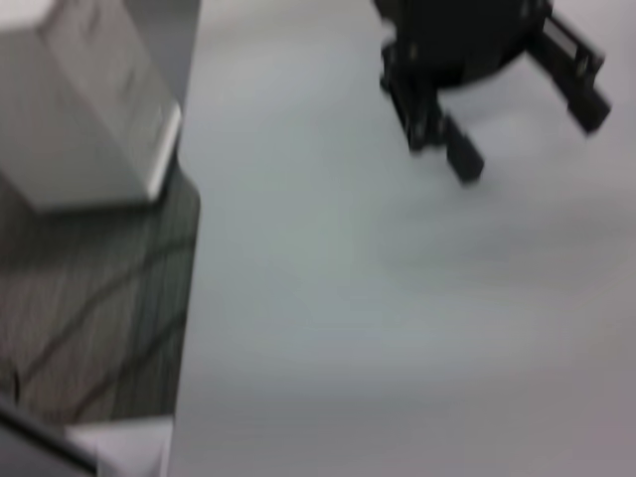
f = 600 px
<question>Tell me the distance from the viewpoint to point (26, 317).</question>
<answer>152.0 cm.</answer>
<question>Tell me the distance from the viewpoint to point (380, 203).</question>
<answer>41.5 cm.</answer>
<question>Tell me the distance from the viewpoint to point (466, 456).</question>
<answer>29.8 cm.</answer>
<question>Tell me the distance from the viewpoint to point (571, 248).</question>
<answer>36.0 cm.</answer>
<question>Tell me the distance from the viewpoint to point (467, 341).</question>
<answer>33.6 cm.</answer>
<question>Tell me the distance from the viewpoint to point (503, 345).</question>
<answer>33.0 cm.</answer>
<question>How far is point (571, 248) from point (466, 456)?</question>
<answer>14.1 cm.</answer>
